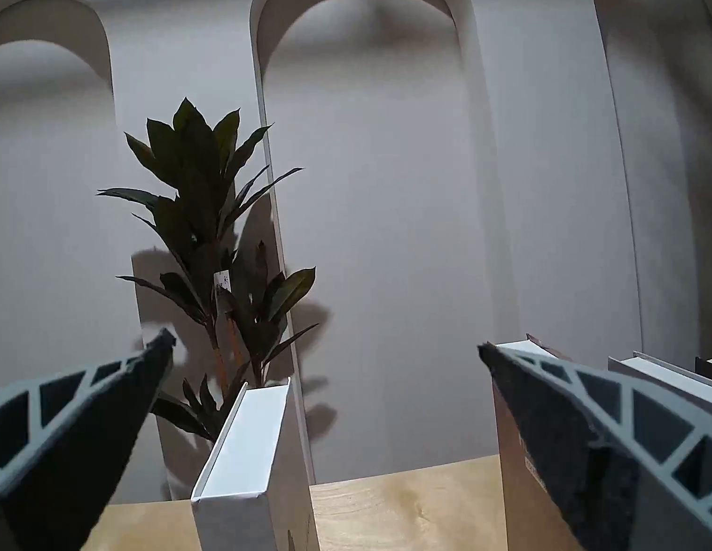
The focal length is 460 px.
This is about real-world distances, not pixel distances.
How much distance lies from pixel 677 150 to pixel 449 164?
104.0 centimetres

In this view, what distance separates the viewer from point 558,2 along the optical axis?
1527 mm

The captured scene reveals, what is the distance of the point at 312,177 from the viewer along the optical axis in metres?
1.697

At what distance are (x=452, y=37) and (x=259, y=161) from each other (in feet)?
3.008

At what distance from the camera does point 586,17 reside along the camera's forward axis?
1.542 meters

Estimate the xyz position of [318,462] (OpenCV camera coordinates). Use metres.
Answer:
(-0.142, 0.742, 1.817)

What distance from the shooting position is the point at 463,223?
5.776 ft

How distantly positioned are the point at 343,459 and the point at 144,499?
0.762m

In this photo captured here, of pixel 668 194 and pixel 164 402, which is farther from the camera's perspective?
pixel 668 194

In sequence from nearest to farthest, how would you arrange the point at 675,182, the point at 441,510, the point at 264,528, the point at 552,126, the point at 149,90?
1. the point at 264,528
2. the point at 441,510
3. the point at 149,90
4. the point at 552,126
5. the point at 675,182

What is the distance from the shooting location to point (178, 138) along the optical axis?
1.137m

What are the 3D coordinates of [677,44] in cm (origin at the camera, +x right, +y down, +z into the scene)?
(144.4, -99.7, 178.6)

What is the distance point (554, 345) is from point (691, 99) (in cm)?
128.7

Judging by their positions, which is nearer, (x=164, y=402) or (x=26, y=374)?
(x=164, y=402)

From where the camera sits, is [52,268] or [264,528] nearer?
[264,528]

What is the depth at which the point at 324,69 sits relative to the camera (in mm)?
1657

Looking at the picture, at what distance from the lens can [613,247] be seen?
1632 millimetres

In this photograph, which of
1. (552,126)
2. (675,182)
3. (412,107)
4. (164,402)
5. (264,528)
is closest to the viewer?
(264,528)

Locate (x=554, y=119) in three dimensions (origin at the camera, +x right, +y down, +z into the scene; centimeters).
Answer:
(71.5, -54.4, 156.7)

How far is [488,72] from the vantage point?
5.012ft

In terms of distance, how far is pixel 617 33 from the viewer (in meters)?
1.756

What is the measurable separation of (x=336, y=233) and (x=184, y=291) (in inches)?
23.52

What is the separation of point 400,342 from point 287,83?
1081 millimetres
